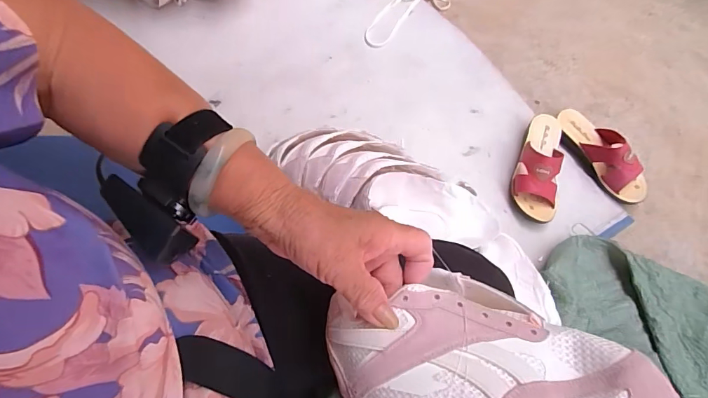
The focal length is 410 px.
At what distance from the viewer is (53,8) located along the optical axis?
9.93 inches

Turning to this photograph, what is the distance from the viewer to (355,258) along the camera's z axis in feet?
0.849

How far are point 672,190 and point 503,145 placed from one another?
0.353 m

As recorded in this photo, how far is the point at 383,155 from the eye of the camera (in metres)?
0.593

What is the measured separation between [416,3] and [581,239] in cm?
65.8

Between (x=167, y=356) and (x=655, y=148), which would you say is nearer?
(x=167, y=356)

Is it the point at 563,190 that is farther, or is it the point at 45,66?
the point at 563,190

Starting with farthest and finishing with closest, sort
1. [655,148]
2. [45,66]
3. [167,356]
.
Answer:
[655,148] > [45,66] > [167,356]

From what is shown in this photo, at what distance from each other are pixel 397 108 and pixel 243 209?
693 millimetres

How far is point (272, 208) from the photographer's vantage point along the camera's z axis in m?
0.257

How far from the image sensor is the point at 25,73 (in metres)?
0.213

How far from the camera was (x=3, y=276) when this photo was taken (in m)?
0.152

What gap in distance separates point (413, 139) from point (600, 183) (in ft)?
1.255

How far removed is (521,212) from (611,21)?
586 millimetres

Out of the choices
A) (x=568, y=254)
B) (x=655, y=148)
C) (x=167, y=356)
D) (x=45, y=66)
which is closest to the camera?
(x=167, y=356)

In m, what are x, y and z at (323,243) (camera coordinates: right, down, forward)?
(-0.019, 0.027, 0.252)

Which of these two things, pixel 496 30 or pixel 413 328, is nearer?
pixel 413 328

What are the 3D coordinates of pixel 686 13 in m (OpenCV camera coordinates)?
(0.825, -0.460, 1.014)

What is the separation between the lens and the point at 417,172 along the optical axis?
595 millimetres

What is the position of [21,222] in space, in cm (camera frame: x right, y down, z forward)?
(-13.4, 0.9, 16.5)

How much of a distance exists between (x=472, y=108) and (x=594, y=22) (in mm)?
423

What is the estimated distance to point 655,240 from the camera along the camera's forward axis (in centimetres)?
80.0

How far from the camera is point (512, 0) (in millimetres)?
1015
